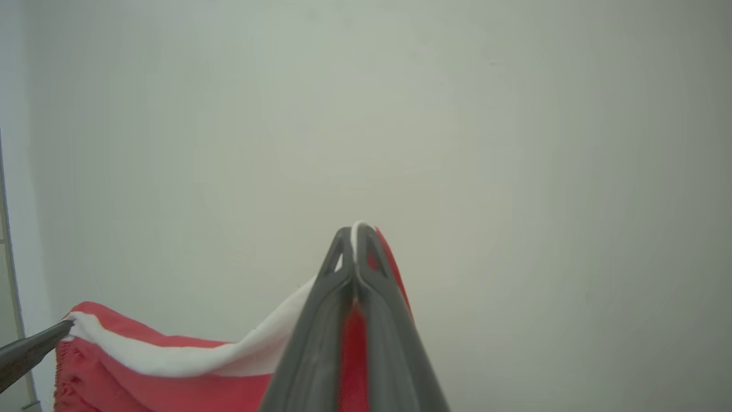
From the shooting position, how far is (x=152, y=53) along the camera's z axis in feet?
1.667

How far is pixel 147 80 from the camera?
1.685 feet

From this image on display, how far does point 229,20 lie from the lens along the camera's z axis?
496 millimetres

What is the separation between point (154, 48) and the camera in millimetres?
508

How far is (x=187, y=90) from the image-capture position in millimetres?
503

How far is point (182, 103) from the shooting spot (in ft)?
1.652
